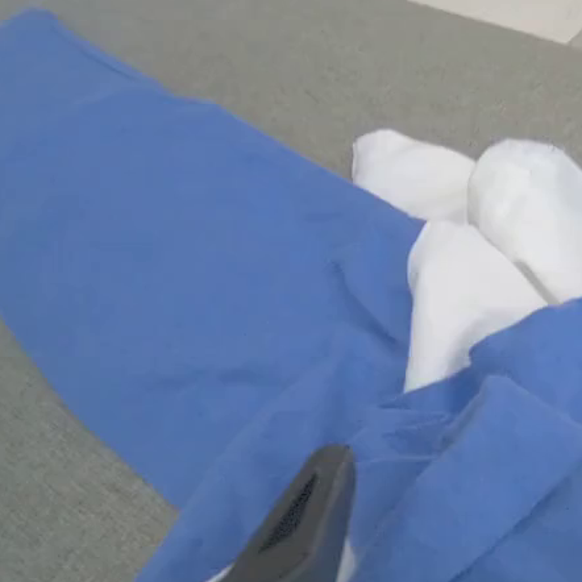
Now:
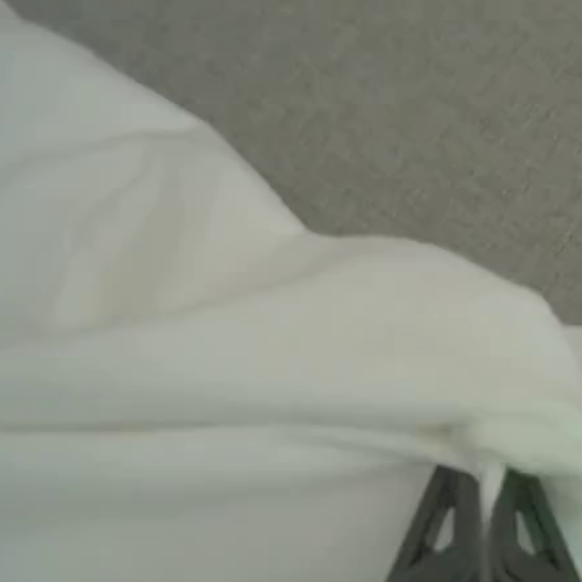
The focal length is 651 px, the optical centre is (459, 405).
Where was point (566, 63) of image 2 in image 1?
out of view
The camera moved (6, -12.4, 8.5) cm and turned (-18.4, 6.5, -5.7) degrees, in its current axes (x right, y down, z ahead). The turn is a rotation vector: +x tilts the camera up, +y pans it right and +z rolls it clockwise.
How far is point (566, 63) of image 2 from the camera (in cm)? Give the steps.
Same point in image 1: out of view, so can't triangulate
Estimated depth ≈ 17.2 cm
